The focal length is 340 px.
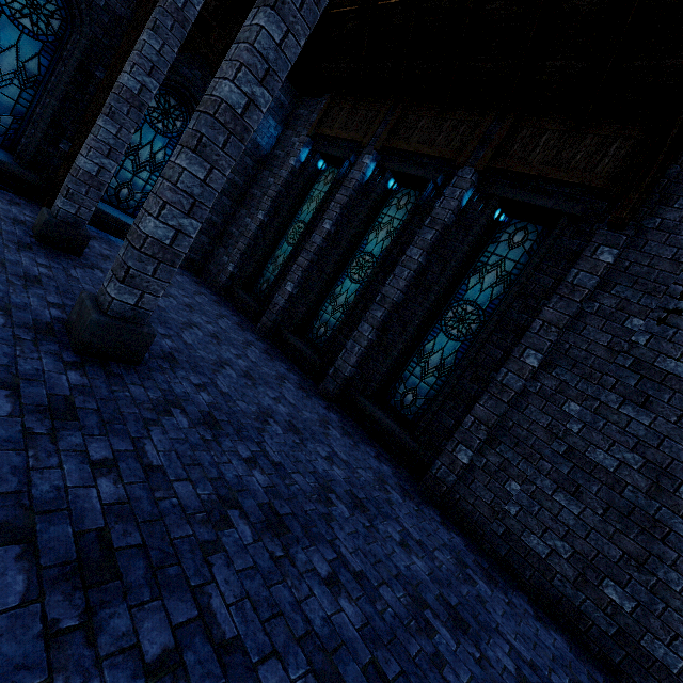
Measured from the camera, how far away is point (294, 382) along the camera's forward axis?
743 centimetres

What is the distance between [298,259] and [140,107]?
4502 mm

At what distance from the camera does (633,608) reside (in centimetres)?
425

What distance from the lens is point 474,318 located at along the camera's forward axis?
6754mm

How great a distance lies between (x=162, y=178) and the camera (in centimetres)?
381

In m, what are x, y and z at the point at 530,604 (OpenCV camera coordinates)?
(2.56, 3.56, 4.62)

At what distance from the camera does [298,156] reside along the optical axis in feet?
35.1

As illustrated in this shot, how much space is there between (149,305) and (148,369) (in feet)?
2.82

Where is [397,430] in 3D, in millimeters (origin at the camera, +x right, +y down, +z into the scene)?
(1085, 1726, 6613)

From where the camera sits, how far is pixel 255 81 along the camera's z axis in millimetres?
3668

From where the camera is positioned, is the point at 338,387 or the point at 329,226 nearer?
the point at 338,387

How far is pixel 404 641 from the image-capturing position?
2824 millimetres

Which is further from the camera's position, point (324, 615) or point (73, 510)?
point (324, 615)

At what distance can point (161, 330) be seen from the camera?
228 inches

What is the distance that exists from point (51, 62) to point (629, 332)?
514 inches

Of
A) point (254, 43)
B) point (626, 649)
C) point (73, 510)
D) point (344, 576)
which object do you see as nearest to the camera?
point (73, 510)

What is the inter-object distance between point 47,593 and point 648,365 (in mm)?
6605

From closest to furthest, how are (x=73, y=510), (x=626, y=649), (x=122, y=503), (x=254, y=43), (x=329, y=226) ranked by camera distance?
(x=73, y=510)
(x=122, y=503)
(x=254, y=43)
(x=626, y=649)
(x=329, y=226)

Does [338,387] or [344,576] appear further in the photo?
[338,387]

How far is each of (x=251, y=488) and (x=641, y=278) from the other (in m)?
6.10

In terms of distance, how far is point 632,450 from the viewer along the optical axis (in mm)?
4629

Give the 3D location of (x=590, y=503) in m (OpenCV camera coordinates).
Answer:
(3.45, 2.24, 4.73)

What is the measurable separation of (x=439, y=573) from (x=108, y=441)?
3821 mm
